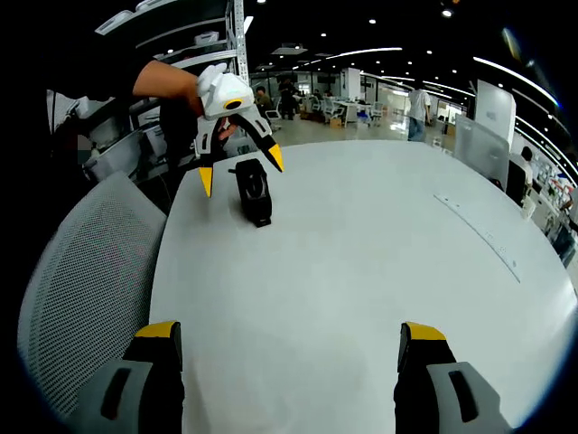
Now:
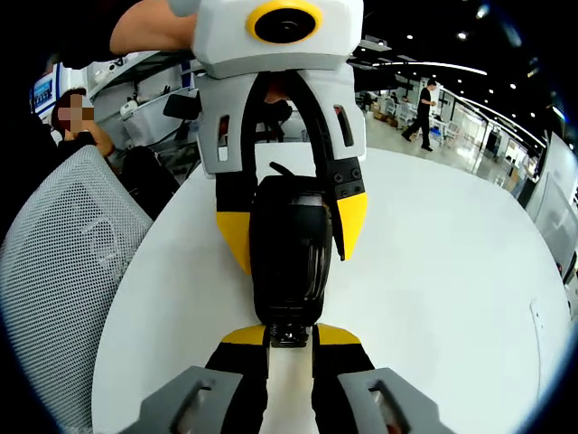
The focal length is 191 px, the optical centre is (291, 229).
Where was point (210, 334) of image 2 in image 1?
[231, 236]
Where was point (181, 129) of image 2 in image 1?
[139, 169]
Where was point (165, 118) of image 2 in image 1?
[123, 162]
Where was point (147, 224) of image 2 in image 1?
[163, 219]
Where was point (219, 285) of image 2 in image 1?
[227, 219]
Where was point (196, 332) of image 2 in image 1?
[223, 238]
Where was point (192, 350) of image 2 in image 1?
[224, 245]
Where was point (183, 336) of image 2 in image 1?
[217, 243]
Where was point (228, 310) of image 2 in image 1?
[237, 225]
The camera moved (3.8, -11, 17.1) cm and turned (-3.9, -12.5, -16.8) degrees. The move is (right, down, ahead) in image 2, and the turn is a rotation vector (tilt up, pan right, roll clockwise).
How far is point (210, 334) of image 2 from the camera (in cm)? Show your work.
Match in image 1: (231, 236)
Lens distortion: too large to triangulate
Estimated depth: about 12.5 cm
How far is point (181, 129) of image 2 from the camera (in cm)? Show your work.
Match in image 1: (139, 169)
Lens distortion: too large to triangulate
Estimated depth: about 88.9 cm
